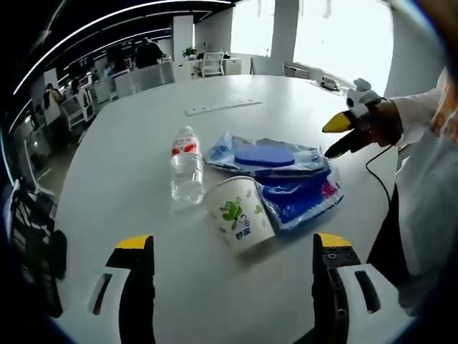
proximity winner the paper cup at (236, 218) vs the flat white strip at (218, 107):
paper cup
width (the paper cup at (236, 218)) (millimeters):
63
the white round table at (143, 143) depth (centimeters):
33.9
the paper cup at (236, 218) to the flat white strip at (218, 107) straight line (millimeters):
434
